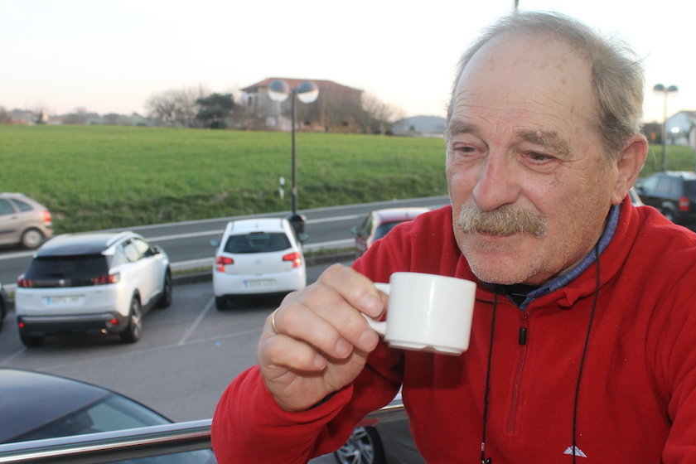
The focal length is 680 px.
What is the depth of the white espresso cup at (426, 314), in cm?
121.3
